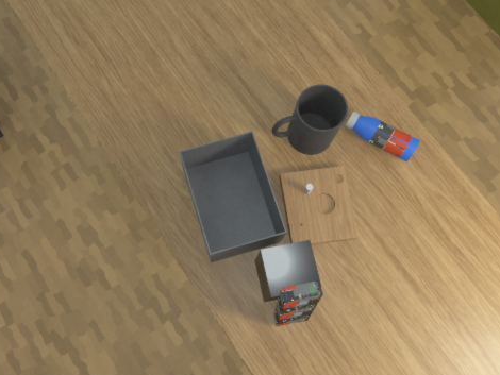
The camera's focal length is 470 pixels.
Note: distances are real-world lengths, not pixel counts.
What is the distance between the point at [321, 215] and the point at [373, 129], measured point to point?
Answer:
17.9 cm
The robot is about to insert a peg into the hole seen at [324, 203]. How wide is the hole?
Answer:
3.8 cm
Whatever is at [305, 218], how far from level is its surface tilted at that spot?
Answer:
1 deg
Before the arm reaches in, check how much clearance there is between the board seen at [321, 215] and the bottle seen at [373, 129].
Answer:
6.2 cm
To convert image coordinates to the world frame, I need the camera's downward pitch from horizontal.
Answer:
72 deg
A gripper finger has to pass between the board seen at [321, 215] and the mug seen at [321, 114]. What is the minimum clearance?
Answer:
3.3 cm
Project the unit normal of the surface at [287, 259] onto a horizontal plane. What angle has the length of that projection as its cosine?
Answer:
90 deg
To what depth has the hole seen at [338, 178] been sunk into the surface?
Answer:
0.4 cm
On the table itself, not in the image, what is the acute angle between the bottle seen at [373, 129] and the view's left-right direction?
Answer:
29 deg
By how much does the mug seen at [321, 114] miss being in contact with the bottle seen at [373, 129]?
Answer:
1.8 cm
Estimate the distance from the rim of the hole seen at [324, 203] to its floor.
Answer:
0.6 cm
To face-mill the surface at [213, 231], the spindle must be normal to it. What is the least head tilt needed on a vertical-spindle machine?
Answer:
0 deg
